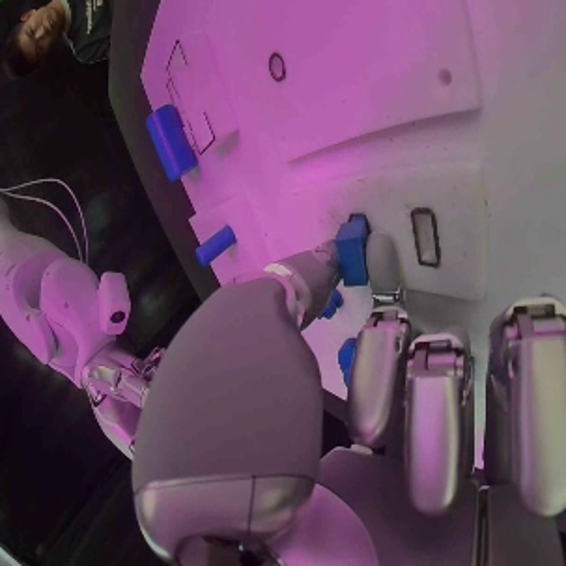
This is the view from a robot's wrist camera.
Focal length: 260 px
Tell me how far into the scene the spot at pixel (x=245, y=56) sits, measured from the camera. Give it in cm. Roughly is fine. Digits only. 13
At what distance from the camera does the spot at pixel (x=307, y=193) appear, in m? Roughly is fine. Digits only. 0.15
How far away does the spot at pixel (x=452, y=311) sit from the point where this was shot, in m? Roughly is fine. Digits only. 0.11
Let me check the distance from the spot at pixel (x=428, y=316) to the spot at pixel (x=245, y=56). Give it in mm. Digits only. 164
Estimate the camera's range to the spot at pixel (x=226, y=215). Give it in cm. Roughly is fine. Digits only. 24
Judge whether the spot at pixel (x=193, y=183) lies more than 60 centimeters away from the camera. no
